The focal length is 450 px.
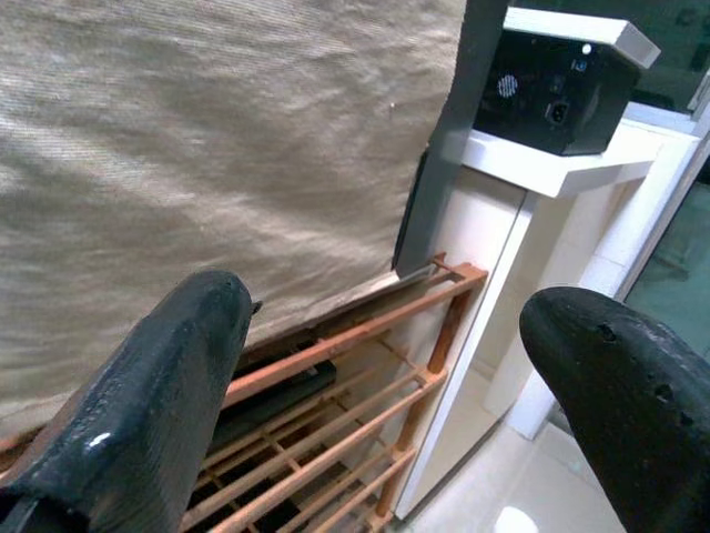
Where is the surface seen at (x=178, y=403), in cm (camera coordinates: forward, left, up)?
(6.4, 2.5, -2.1)

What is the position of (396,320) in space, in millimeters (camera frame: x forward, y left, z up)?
(458, -45, -63)

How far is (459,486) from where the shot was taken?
93.3cm

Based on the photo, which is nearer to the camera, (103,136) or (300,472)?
(103,136)

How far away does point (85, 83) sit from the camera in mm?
185

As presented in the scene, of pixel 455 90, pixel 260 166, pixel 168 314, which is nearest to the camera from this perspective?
pixel 168 314

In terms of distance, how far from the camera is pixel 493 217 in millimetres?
583

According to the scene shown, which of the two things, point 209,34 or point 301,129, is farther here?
point 301,129

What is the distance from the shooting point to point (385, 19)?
0.283 metres

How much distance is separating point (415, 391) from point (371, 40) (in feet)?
1.710

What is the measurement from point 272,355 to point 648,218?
33.62 inches

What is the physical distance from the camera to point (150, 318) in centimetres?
7.2

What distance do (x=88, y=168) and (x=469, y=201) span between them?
1.591 feet

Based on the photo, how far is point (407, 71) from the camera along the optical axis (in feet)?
1.047

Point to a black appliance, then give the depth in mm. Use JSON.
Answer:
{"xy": [556, 83], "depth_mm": 571}

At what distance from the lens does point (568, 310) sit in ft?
0.277

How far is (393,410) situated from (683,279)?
744mm

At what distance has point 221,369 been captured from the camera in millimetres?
84
